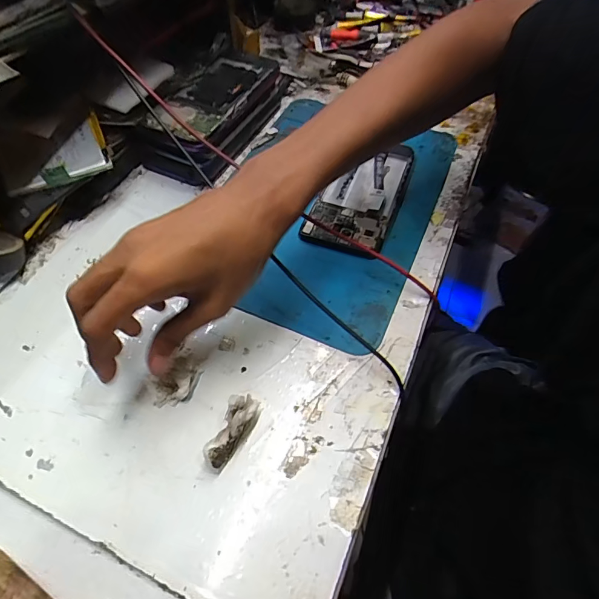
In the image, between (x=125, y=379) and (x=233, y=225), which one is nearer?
(x=233, y=225)

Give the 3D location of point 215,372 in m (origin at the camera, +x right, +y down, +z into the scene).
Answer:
(-0.061, 0.053, 0.287)

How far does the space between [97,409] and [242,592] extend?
14.7 cm

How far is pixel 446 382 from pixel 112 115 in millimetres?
561

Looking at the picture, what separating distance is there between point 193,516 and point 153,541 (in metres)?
0.025

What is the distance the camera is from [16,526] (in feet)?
0.771

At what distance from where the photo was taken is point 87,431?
0.867 feet

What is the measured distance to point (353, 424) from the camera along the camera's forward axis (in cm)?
26.6

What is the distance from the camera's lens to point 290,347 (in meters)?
0.299

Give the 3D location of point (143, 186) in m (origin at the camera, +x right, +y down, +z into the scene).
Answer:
(-0.156, -0.114, 0.400)

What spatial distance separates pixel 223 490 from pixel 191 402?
62 mm

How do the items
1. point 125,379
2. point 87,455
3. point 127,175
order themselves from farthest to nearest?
point 127,175 → point 125,379 → point 87,455

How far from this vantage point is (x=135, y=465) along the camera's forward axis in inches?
9.94

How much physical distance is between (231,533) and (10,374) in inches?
7.68

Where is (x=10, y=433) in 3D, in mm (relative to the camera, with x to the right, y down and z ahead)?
(-191, 89, 263)

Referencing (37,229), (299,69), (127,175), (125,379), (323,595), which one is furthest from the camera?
(299,69)

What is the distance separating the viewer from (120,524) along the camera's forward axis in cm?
23.4

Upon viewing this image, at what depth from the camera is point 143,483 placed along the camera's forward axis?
247 mm

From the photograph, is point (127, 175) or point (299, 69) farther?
point (299, 69)

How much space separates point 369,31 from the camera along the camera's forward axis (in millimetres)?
561

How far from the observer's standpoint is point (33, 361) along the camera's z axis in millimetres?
292

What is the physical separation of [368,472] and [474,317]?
4.004ft

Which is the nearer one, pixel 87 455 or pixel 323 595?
pixel 323 595
